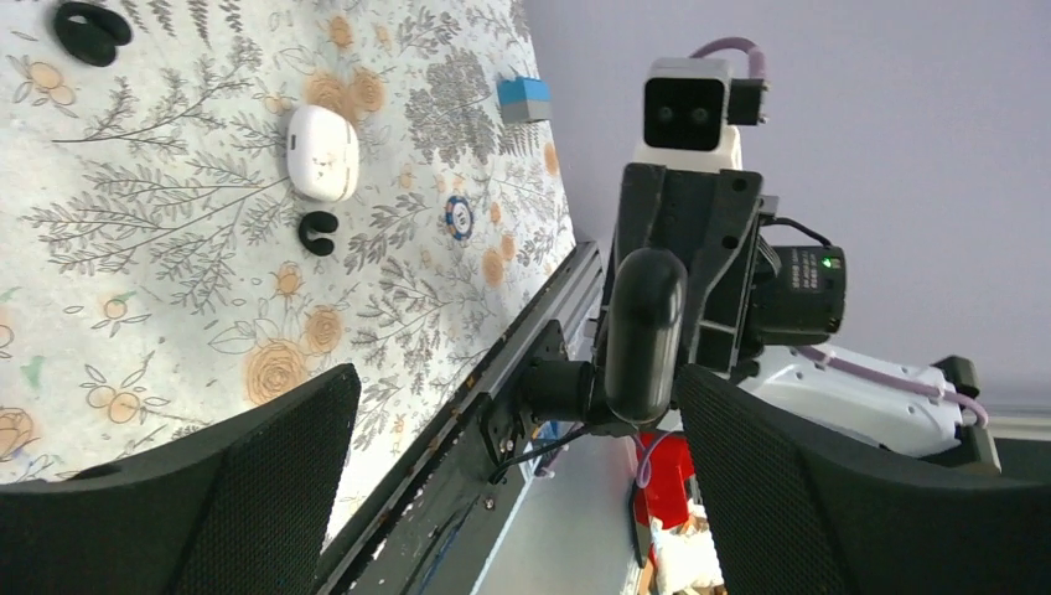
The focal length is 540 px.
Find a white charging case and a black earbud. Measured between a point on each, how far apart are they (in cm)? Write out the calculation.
White charging case: at (322, 149), depth ≈ 30.2 cm
Black earbud: at (319, 222), depth ≈ 31.4 cm
Gap in the image plane ≈ 4.0 cm
Depth gap = 31.4 - 30.2 = 1.2 cm
Distance = √(gap in the image plane² + depth gap²) = √(4.0² + 1.2²) = 4.2 cm
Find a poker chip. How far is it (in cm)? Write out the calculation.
Position in the image: (457, 210)
Edge pixels: (459, 196), (459, 239)
Apparent size = 239 - 196 = 43 px
True size ≈ 3.8 cm
Depth = focal length × true size / apparent size = 540 × 3.8 / 43 = 47.7 cm
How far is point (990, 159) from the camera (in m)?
0.58
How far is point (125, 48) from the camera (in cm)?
23.2
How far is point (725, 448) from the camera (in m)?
0.11
